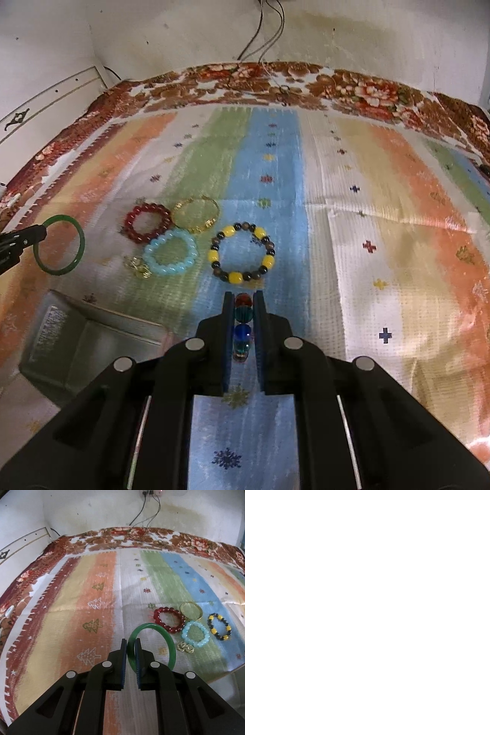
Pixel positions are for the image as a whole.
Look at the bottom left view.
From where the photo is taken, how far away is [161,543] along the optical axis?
687 mm

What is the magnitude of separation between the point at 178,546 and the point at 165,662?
83.6 centimetres

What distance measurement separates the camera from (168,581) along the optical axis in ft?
1.128

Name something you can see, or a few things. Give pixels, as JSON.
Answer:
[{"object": "green bangle", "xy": [168, 639]}, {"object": "pale blue bead bracelet", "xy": [187, 633]}, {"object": "black-and-yellow bead bracelet", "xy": [211, 620]}, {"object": "red bead bracelet", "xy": [158, 618]}, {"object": "gold bangle", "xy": [200, 612]}]

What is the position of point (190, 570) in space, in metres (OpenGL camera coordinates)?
(0.279, 0.176, -0.403)

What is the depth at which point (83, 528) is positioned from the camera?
812mm

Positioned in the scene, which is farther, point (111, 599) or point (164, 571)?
point (164, 571)

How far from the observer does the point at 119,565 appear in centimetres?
42.2

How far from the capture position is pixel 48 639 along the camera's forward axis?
209mm

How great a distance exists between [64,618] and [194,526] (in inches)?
48.56

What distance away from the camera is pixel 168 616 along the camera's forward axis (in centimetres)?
24.7

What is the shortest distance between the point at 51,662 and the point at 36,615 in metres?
0.170

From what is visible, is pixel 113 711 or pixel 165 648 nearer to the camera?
pixel 113 711

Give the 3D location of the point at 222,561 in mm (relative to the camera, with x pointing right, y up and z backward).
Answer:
(798, 423, -598)

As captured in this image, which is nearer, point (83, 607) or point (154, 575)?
point (83, 607)

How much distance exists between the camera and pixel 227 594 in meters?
0.302

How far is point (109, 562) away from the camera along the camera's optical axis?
1.469 ft

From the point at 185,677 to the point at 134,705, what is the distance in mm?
116
